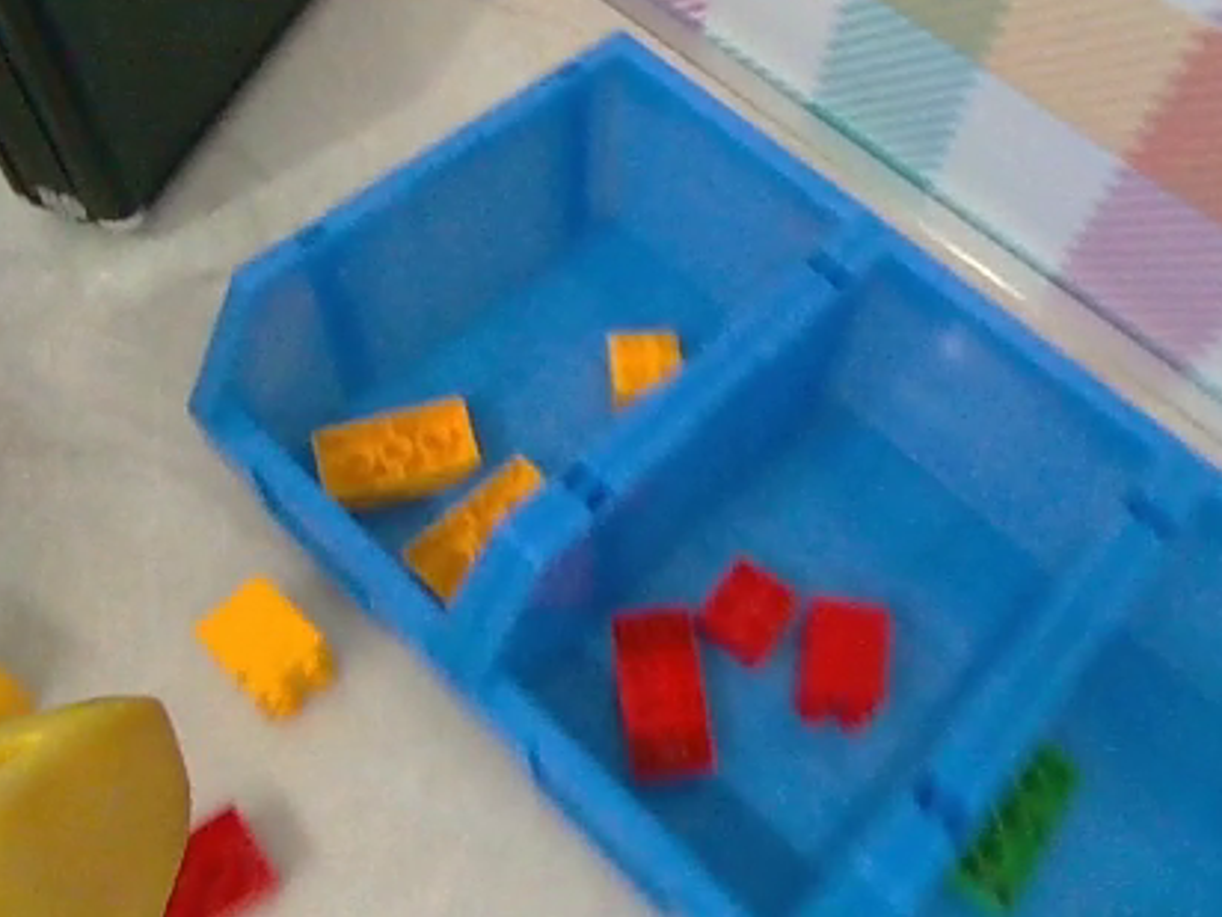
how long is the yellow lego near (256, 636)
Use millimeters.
47 millimeters
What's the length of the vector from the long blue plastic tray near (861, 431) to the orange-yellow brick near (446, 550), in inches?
7.8 inches
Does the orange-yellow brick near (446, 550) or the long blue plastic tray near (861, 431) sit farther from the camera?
the long blue plastic tray
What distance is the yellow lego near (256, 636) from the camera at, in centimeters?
43.2 centimeters
